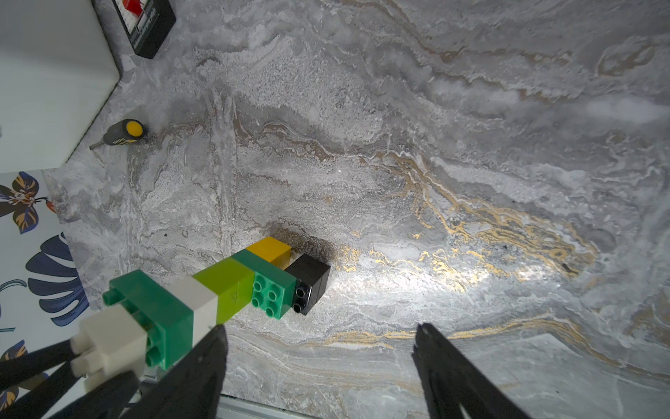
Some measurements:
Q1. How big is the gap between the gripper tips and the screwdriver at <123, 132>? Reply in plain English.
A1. 36.9 centimetres, roughly.

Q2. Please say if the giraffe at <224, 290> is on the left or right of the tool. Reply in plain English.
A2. The answer is left.

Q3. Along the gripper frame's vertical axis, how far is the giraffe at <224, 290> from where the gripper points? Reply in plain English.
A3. It's 4.9 centimetres down.

